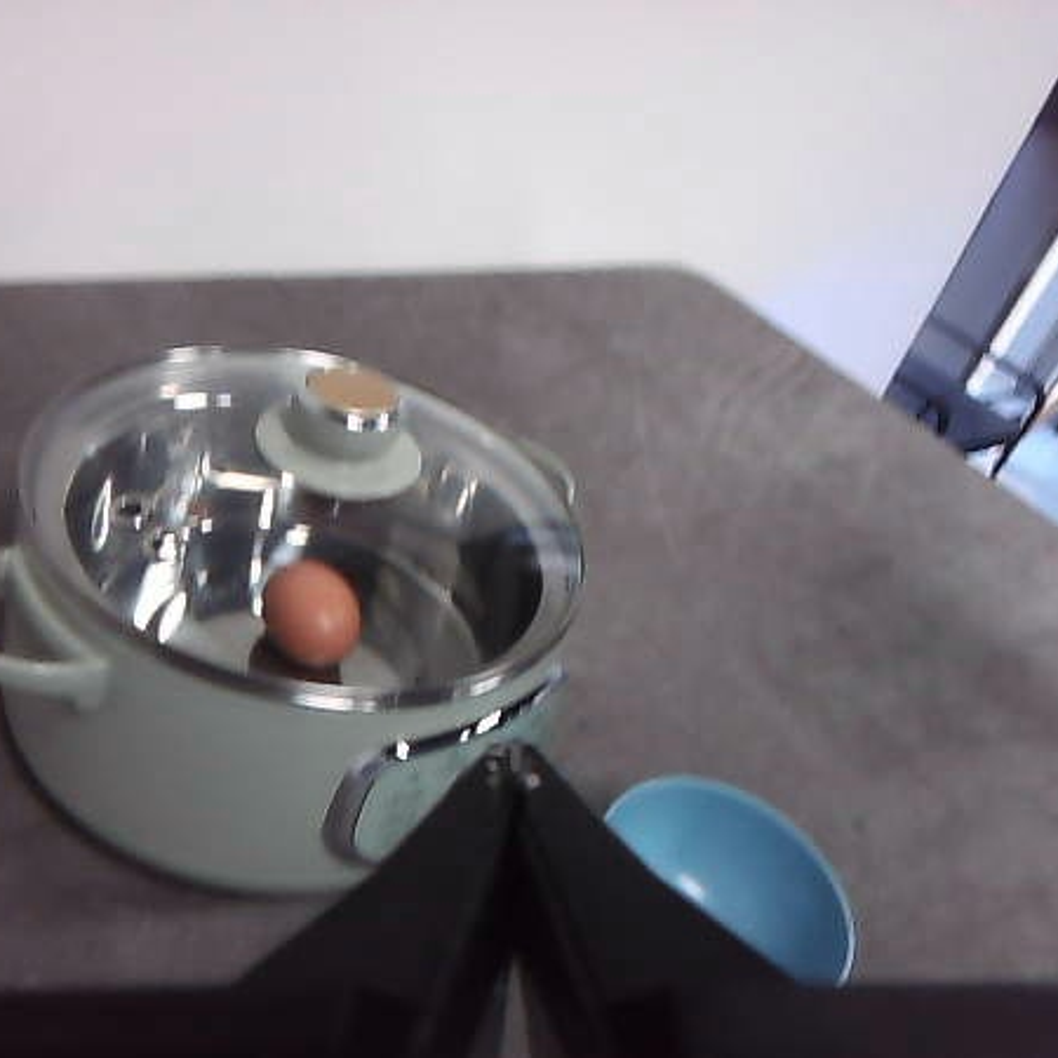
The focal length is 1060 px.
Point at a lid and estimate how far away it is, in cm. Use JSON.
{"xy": [193, 471], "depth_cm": 51.8}
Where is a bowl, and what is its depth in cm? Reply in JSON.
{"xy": [706, 835], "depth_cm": 50.7}
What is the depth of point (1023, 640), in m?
0.794
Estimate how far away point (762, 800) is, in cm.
58.8
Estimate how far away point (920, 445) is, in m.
1.015
